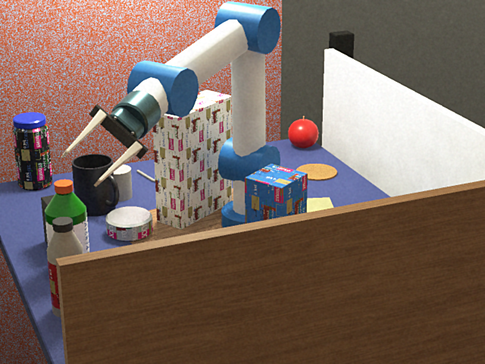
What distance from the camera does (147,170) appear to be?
205.3 centimetres

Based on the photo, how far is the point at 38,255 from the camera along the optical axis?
1.694 metres

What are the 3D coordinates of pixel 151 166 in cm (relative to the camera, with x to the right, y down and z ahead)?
(-19.6, -3.3, 207.3)

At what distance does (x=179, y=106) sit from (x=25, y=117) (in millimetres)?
516

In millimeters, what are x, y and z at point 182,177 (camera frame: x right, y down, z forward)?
(-109, -8, 1752)

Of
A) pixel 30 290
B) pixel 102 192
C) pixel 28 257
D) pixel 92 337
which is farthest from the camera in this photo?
pixel 102 192

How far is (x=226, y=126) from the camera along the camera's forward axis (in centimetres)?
182.3

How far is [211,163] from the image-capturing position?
1.814 meters

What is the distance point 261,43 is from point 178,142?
0.785 feet

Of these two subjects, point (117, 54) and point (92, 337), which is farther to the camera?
point (117, 54)

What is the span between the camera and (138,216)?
175.9 centimetres

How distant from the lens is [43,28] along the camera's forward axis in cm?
208.7

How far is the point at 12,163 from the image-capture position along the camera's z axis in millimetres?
2171

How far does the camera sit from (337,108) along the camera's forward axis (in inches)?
85.68

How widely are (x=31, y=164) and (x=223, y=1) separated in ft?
2.016

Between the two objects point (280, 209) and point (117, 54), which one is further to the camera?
point (117, 54)

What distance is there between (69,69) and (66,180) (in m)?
0.603
